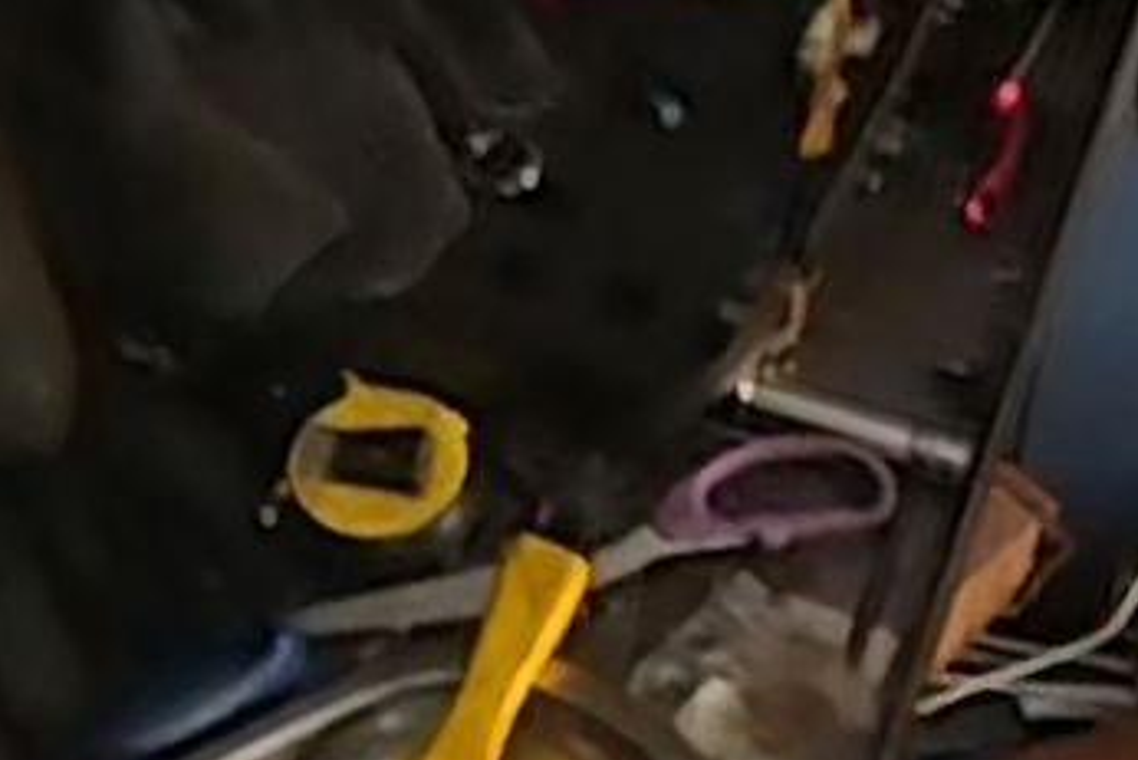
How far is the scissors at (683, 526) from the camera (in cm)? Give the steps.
Edge pixels: (294, 614), (898, 484)
Real span across the line of sight ~ 18.0 cm
Span in the image = sqrt((898 - 294)**2 + (614 - 484)**2) = 618 px
Focal length ~ 2450 px
Distance = focal length * real span / span in the image = 2450 * 18.0 / 618 = 71.4 cm
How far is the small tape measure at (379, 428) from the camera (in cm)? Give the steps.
Edge pixels: (286, 462), (470, 462)
Real span across the line of sight ~ 5.4 cm
Span in the image = 470 - 286 = 184 px
Distance = focal length * real span / span in the image = 2450 * 5.4 / 184 = 71.9 cm
